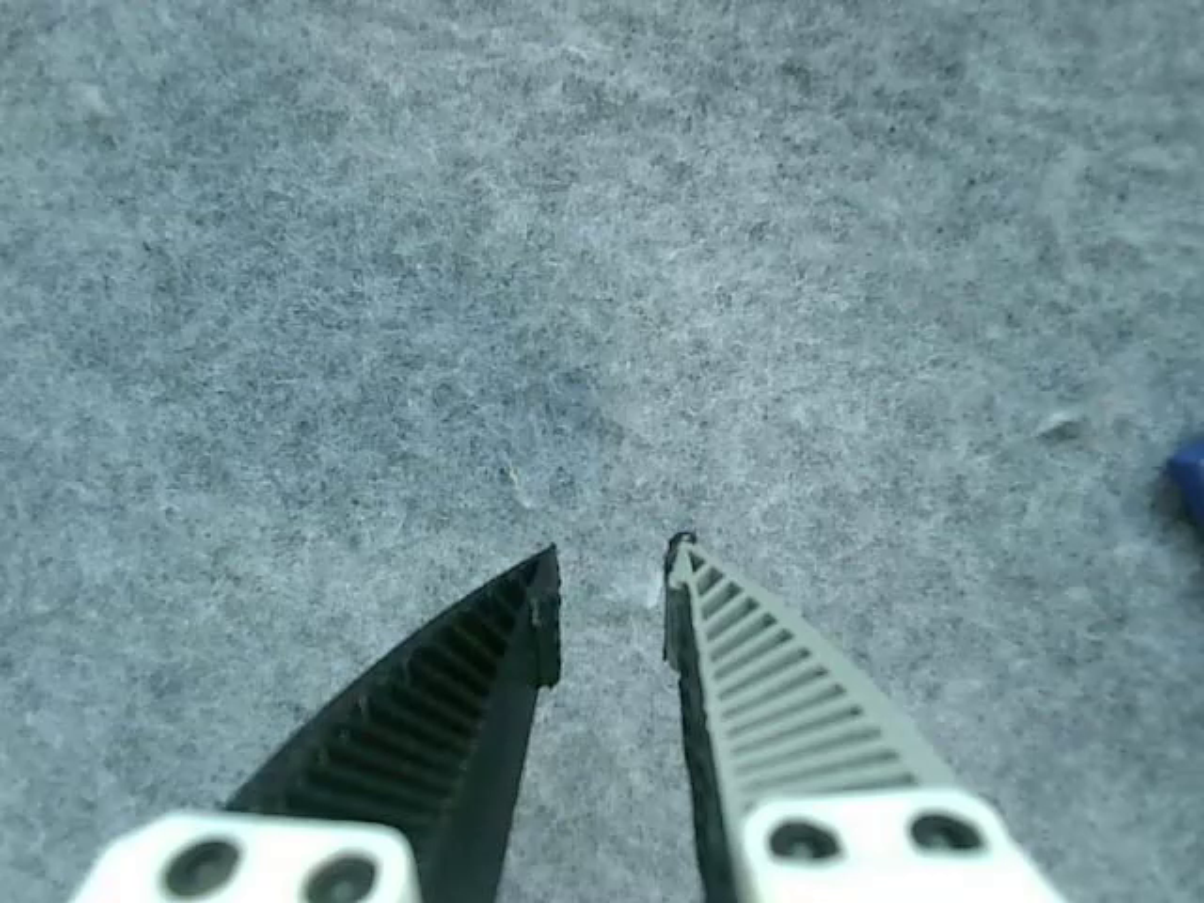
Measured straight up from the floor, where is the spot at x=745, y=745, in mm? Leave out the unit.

66

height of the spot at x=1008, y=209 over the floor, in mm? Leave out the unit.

0

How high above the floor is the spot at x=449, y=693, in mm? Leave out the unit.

56

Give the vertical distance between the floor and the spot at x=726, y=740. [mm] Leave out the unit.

65

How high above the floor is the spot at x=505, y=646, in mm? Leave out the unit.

46

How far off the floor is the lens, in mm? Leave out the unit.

152

